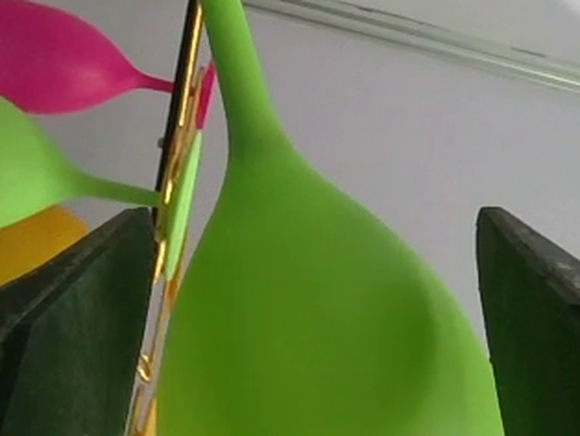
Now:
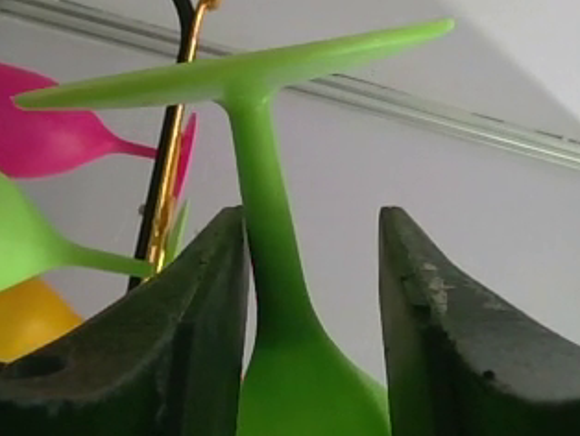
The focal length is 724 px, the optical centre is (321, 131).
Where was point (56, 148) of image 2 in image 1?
[79, 84]
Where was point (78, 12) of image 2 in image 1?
out of view
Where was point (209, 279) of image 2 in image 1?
on the gripper
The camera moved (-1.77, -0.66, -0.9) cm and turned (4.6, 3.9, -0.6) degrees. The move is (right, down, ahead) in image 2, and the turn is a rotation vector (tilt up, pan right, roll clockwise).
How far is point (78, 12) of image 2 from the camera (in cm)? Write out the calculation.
In image 1: out of view, so can't triangulate
Estimated depth ≈ 96.1 cm
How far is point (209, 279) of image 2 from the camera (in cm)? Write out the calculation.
In image 1: it moves with the camera, so can't triangulate
Estimated depth ≈ 10.5 cm
